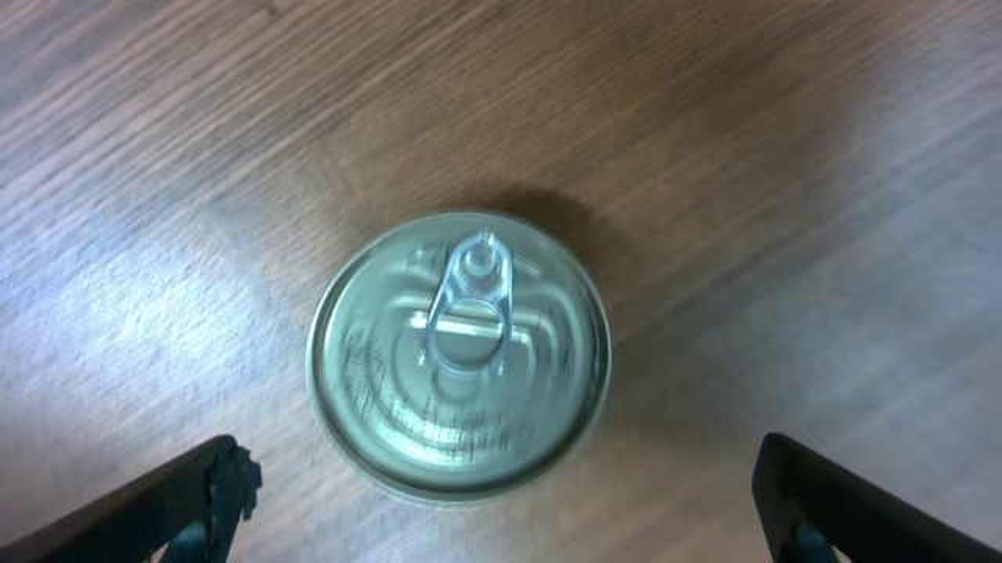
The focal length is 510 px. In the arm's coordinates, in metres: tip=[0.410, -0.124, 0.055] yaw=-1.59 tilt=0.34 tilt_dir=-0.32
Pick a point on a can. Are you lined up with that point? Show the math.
Can: pixel (461, 344)
Spot straight below the gripper: (483, 396)
Offset right in the picture ≈ -0.005 m
Offset up in the picture ≈ 0.014 m
Picture right, in the arm's axes = (cos(yaw), sin(yaw)) = (cos(-1.59), sin(-1.59)) = (-0.019, -1.000)
Picture up, in the arm's axes = (-sin(yaw), cos(yaw)) = (1.000, -0.019)
Move = offset right * picture right + offset up * picture up = -0.005 * (-0.019, -1.000) + 0.014 * (1.000, -0.019) = (0.014, 0.005) m
Target = tip + move = (0.410, -0.124) + (0.014, 0.005) = (0.424, -0.119) m
Length of the move = sqrt(0.014^2 + 0.005^2) = 0.015 m
Lined up (within 0.02 m)? 0.015 < 0.02, so yes
